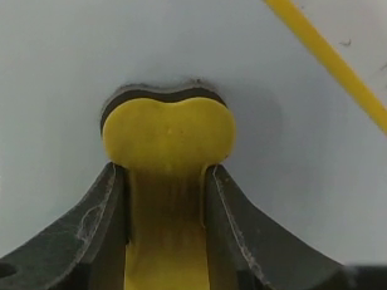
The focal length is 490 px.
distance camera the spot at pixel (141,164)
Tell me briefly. From the viewpoint of this photo, the spot at pixel (141,164) is 5.4 inches away.
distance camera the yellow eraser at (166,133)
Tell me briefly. From the viewpoint of this photo, the yellow eraser at (166,133) is 5.3 inches away.
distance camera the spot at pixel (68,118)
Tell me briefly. From the viewpoint of this photo, the spot at pixel (68,118) is 5.7 inches away.
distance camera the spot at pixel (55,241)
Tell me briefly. From the viewpoint of this photo, the spot at pixel (55,241) is 3.5 inches away.
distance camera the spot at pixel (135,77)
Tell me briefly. From the viewpoint of this photo, the spot at pixel (135,77) is 5.6 inches away.
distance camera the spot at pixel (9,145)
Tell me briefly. From the viewpoint of this photo, the spot at pixel (9,145) is 5.8 inches away.
